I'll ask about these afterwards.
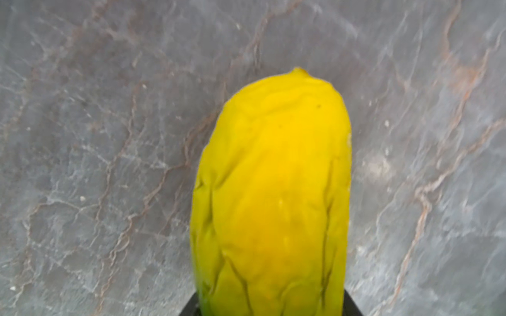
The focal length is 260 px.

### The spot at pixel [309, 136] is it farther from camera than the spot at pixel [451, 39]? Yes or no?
no

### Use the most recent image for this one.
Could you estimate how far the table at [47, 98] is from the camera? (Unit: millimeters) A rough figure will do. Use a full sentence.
In camera coordinates, the table at [47, 98] has a depth of 108 mm.

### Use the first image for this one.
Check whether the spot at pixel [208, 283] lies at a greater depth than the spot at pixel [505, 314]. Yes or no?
no

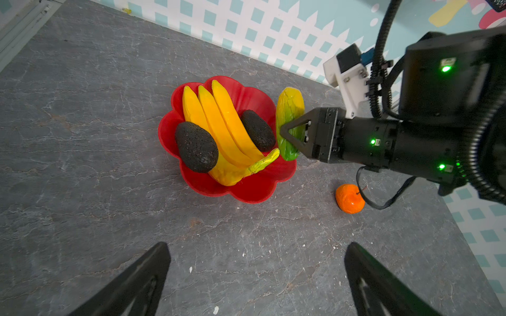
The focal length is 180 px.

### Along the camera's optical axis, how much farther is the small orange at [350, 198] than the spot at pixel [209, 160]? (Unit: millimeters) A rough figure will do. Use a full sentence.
Along the optical axis, the small orange at [350, 198] is offset behind the spot at pixel [209, 160] by 137 mm.

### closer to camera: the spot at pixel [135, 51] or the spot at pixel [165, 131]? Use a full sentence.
Checking the spot at pixel [135, 51] against the spot at pixel [165, 131], the one with less depth is the spot at pixel [165, 131].

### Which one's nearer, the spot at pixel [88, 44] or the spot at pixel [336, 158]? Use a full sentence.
Of the spot at pixel [88, 44] and the spot at pixel [336, 158], nearest the camera position is the spot at pixel [336, 158].

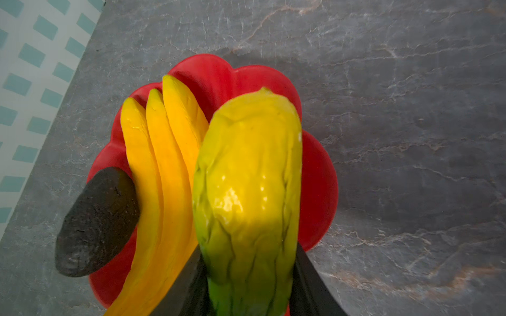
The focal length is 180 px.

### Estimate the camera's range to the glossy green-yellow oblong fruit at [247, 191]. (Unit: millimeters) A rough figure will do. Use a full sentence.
The glossy green-yellow oblong fruit at [247, 191] lies at roughly 62 mm from the camera.

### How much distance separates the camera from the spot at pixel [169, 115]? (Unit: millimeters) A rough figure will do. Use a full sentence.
The spot at pixel [169, 115] has a depth from the camera of 179 mm.

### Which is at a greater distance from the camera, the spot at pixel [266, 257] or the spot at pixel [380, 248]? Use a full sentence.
Of the spot at pixel [266, 257] and the spot at pixel [380, 248], the more distant from the viewpoint is the spot at pixel [380, 248].

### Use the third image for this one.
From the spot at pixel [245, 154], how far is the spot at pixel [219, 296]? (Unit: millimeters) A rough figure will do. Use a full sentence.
Taking depth into account, the spot at pixel [245, 154] and the spot at pixel [219, 296] are 52 mm apart.

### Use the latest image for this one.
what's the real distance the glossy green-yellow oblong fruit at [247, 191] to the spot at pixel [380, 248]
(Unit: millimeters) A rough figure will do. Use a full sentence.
A string stretched from the glossy green-yellow oblong fruit at [247, 191] to the spot at pixel [380, 248] would measure 159 mm.

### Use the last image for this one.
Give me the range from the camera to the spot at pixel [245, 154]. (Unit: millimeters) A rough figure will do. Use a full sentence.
The depth at the spot at pixel [245, 154] is 62 mm.

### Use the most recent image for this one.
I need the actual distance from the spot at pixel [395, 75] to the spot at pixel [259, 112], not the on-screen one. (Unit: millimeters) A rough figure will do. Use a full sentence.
Measured point to point, the spot at pixel [395, 75] and the spot at pixel [259, 112] are 189 mm apart.

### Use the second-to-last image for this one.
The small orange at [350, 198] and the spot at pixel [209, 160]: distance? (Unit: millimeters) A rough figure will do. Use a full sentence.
The Euclidean distance from the small orange at [350, 198] to the spot at pixel [209, 160] measures 310 mm.

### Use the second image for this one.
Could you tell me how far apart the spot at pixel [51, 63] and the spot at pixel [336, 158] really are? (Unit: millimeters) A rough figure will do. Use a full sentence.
The spot at pixel [51, 63] and the spot at pixel [336, 158] are 484 mm apart.

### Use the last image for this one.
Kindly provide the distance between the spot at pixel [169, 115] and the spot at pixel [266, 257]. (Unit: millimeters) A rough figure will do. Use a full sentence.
As the crow flies, the spot at pixel [169, 115] to the spot at pixel [266, 257] is 163 mm.

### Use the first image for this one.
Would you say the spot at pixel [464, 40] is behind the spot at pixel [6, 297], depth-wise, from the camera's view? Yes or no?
no

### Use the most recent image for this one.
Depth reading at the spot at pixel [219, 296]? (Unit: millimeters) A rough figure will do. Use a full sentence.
The estimated depth of the spot at pixel [219, 296] from the camera is 69 mm.

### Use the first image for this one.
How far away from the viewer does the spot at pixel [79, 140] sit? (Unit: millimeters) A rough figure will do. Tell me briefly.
The spot at pixel [79, 140] sits 110 mm from the camera.

